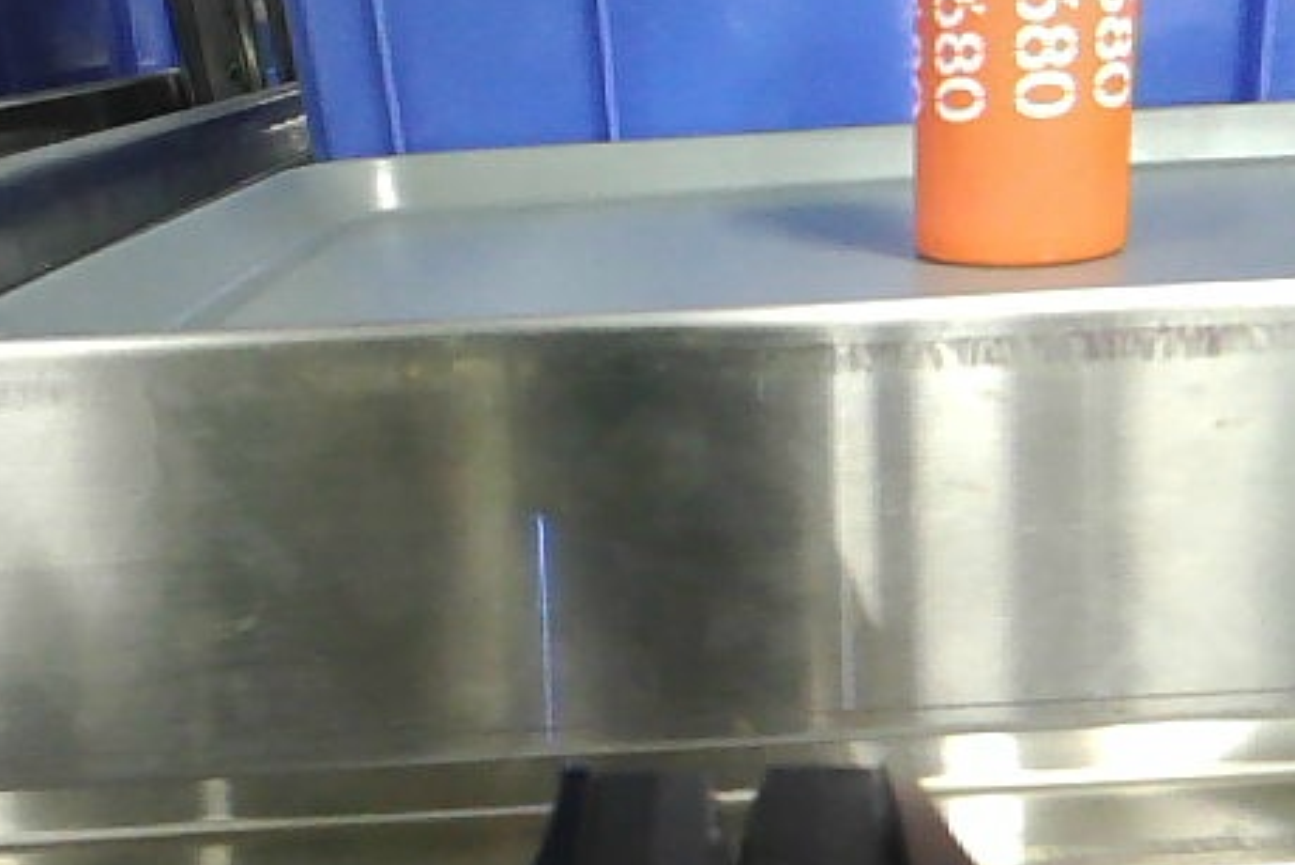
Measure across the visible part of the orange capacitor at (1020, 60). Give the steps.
Actual size ≈ 4.4 cm
Opposite edges: (919, 60), (1135, 60)
Size in pixels = 1135 - 919 = 216 px
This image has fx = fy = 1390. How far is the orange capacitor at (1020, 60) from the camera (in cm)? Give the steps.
Depth = focal length · actual size / size in pixels = 1390 · 4.4 / 216 = 28.3 cm
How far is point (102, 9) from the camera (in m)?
0.870
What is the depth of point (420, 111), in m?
0.443
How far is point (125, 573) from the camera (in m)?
0.207
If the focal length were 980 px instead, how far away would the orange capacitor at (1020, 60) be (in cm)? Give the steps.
Depth = focal length · actual size / size in pixels = 980 · 4.4 / 216 = 20.0 cm
